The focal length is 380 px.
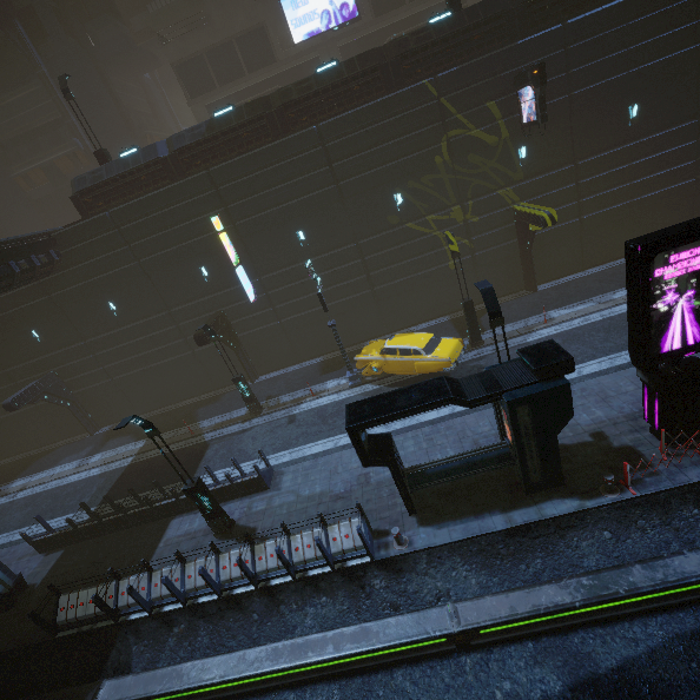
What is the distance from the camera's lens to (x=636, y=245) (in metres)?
8.19

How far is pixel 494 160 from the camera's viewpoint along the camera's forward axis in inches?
764

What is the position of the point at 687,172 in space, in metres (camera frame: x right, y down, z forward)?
(17.69, -9.28, 19.41)

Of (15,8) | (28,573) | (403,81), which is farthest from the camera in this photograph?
(15,8)

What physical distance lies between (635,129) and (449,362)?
15870 millimetres

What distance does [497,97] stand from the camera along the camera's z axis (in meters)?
18.2

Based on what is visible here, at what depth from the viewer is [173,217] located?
808 inches

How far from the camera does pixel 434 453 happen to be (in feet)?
43.9

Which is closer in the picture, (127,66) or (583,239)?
(583,239)

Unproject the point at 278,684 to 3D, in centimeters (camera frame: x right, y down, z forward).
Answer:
(-180, 849, 960)

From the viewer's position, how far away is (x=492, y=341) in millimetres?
18490

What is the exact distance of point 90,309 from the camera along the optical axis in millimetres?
23011

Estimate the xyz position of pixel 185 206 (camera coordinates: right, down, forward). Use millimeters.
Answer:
(-8720, -7619, 20263)

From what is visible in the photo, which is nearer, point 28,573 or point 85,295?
point 28,573

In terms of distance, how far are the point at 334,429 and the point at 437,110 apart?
1607 centimetres

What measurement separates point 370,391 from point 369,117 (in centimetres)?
1341

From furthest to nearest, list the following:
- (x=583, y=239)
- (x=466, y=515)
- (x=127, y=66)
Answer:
(x=127, y=66)
(x=583, y=239)
(x=466, y=515)

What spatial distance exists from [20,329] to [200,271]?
40.2 feet

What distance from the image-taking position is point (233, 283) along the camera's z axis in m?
22.3

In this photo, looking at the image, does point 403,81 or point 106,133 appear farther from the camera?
point 106,133

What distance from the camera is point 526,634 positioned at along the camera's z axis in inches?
341

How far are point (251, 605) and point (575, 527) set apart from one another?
9.40 meters

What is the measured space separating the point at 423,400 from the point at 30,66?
40.6m
